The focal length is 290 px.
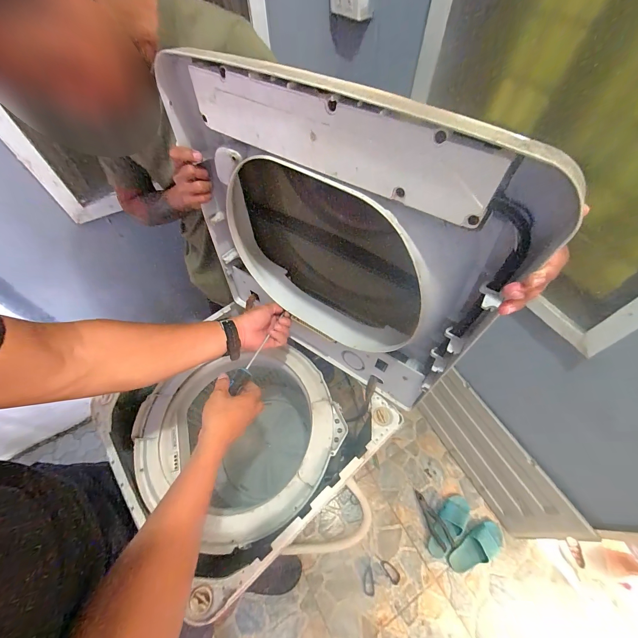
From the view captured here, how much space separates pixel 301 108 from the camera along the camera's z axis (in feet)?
0.92

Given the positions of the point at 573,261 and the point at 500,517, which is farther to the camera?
the point at 500,517

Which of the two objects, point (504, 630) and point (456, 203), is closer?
point (456, 203)

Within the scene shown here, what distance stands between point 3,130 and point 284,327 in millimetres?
745

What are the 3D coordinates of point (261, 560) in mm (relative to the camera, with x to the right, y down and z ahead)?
(-96, 403, 476)

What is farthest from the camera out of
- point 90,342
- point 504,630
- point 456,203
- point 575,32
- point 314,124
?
point 504,630

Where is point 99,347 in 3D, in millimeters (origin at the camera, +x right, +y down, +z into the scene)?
(-283, 37, 368)

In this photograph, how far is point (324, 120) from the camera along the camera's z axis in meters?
0.28

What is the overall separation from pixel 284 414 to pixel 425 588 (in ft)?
2.64

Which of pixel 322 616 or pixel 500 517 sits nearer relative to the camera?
pixel 322 616

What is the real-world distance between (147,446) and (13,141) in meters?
0.74

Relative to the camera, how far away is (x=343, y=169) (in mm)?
303

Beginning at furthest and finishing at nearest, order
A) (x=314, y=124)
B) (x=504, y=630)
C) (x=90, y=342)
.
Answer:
(x=504, y=630), (x=90, y=342), (x=314, y=124)

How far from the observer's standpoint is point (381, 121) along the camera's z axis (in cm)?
24.6

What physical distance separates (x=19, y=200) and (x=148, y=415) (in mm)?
646

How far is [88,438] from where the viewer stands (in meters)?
1.50

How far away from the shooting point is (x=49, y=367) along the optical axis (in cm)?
31.4

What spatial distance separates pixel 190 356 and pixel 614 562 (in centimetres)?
157.2

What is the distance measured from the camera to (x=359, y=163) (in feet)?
0.94

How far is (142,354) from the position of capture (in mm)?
405

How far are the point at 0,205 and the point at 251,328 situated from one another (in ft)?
2.48

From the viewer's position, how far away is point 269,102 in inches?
11.73

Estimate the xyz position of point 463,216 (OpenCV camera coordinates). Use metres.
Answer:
(0.133, -0.095, 0.262)
